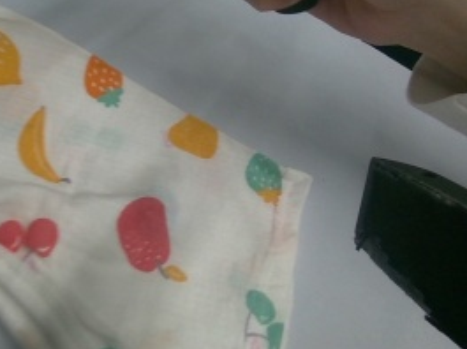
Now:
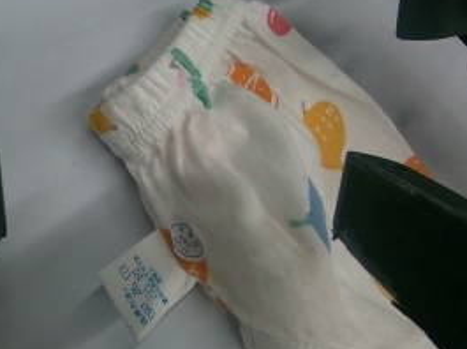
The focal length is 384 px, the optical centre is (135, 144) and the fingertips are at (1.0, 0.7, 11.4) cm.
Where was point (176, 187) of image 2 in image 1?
out of view
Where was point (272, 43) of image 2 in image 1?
out of view
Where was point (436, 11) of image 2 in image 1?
out of view
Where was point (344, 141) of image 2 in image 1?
[19, 60]
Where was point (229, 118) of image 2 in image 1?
out of view
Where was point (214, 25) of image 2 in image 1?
out of view
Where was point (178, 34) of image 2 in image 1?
out of view
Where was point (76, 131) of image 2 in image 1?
out of view
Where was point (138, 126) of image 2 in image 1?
out of view
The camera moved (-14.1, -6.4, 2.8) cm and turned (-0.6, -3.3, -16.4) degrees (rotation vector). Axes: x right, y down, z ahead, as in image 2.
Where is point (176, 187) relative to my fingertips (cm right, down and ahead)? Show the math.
Match in image 1: out of view, so can't triangulate
Depth by eye ≈ 12.5 cm
Right of the camera = (x - centre x) · depth / focal length = (176 - 135) · 12.5 / 384 = 1.3 cm
Down from the camera = (y - centre y) · depth / focal length = (187 - 144) · 12.5 / 384 = 1.4 cm
From the fingertips = (right, down, depth) - fingertips = (1.3, 1.4, 12.5) - (1.0, 0.7, 11.4) = (0.3, 0.7, 1.1) cm
Between the fingers? maybe
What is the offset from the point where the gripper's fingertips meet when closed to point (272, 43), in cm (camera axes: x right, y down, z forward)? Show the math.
Match in image 1: out of view, so can't triangulate
Depth by eye ≈ 17.1 cm
Right of the camera = (x - centre x) · depth / focal length = (272 - 135) · 17.1 / 384 = 6.1 cm
Down from the camera = (y - centre y) · depth / focal length = (43 - 144) · 17.1 / 384 = -4.5 cm
From the fingertips = (right, down, depth) - fingertips = (6.1, -4.5, 17.1) - (1.0, 0.7, 11.4) = (5.1, -5.2, 5.7) cm
Between the fingers? no
